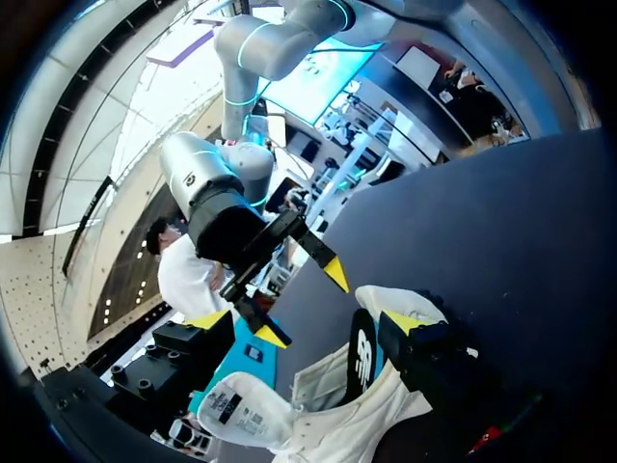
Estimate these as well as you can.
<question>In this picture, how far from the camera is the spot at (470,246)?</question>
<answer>0.19 metres</answer>
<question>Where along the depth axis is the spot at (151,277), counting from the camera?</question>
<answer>5.95 metres</answer>
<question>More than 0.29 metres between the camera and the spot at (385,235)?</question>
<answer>Yes</answer>
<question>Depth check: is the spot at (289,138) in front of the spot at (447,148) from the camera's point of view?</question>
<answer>No</answer>
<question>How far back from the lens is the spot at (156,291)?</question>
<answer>6.01 metres</answer>
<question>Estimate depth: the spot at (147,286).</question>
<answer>5.82 metres</answer>
